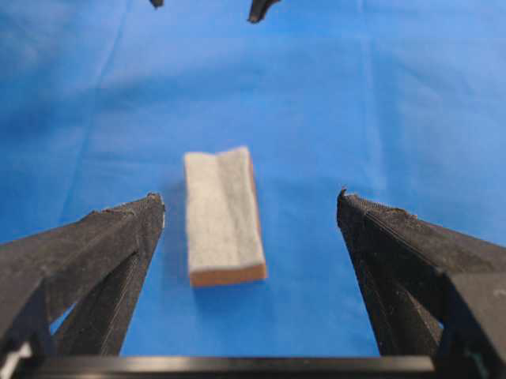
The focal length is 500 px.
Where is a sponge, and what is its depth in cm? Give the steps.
Pixel: (223, 215)
Endpoints: (214, 154), (228, 284)
Apparent span = sqrt((228 - 214)^2 + (284 - 154)^2) = 131 px
True span: about 10.3 cm
Depth = focal length * true span / apparent span = 500 * 10.3 / 131 = 39.3 cm
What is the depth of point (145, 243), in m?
0.149
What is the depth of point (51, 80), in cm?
48.7
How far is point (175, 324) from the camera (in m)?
0.353
